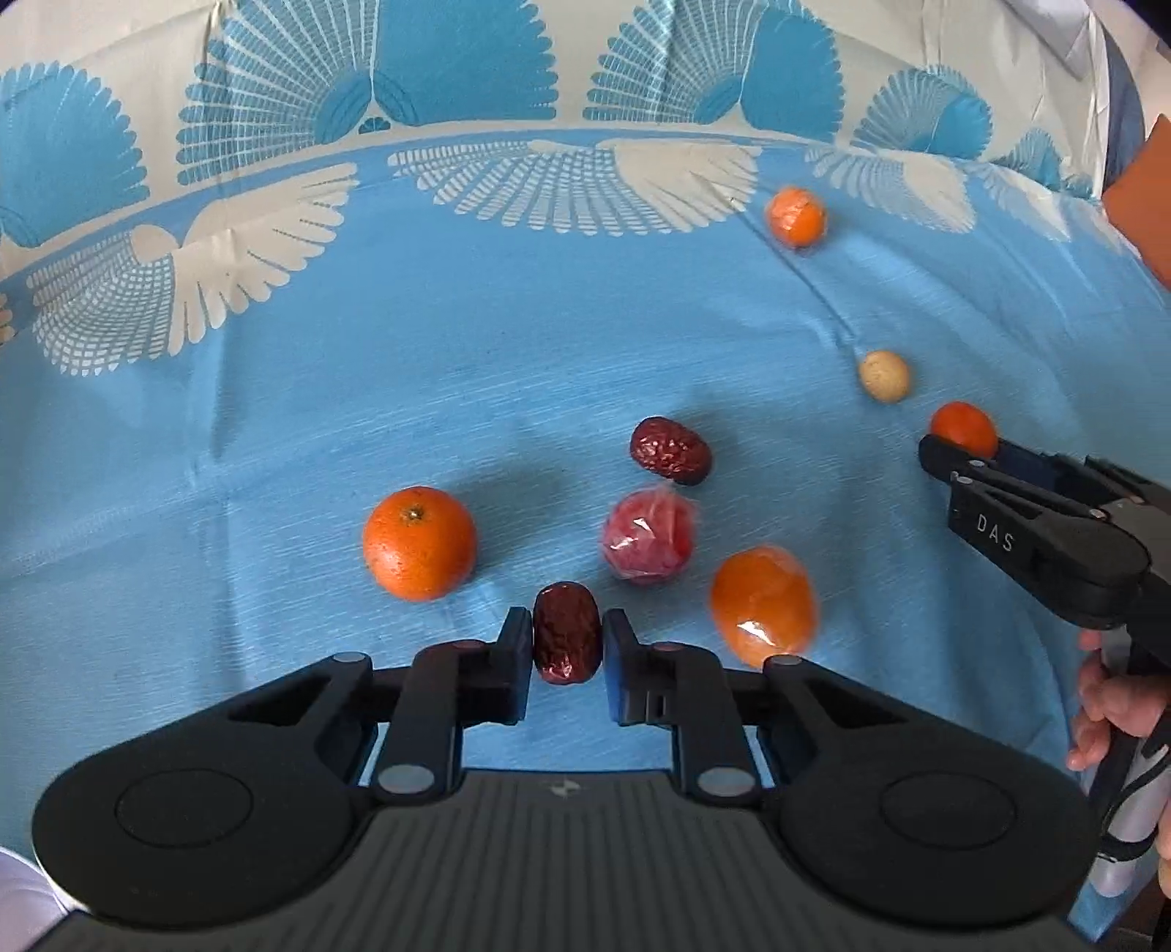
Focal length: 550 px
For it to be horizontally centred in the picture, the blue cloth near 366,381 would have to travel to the right.
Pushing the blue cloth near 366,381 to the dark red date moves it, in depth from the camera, closer
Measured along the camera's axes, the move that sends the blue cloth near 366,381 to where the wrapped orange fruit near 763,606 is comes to 14.8 cm to the right, 8.3 cm down and 6.7 cm back.
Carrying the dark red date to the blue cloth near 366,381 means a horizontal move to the left in the frame.
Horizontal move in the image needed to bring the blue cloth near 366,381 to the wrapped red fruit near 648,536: right.
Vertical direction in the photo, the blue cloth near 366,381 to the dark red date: down.
